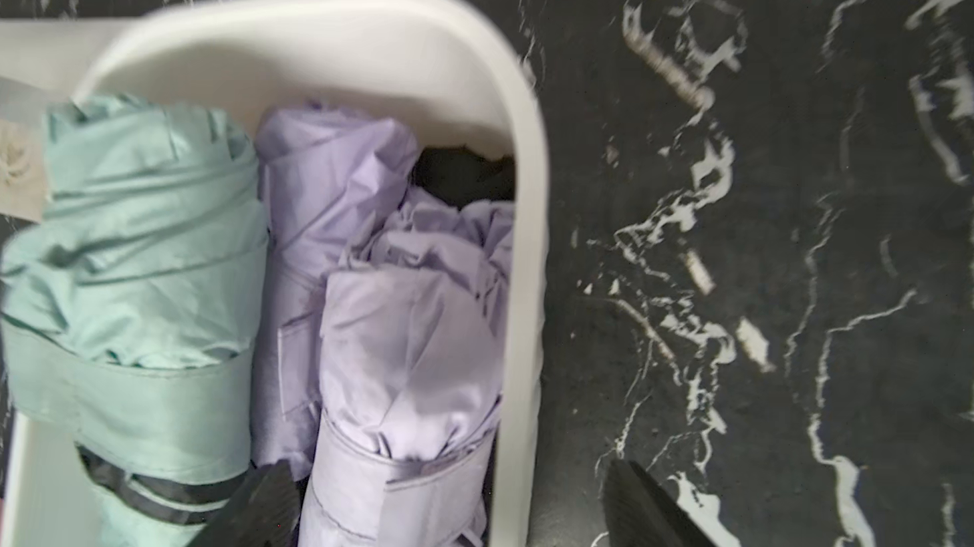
Prompt: If the fabric located at (132, 281) were knocked straight sideways toward the closer of the photo's left and right edges, which edge would it head for, left or right?
Options: left | right
Response: left

Prompt: If a grasp were aimed at the exact centre of this view, on which side of the fabric located at (132, 281) would the gripper close, left or right?
Options: left | right
Response: right

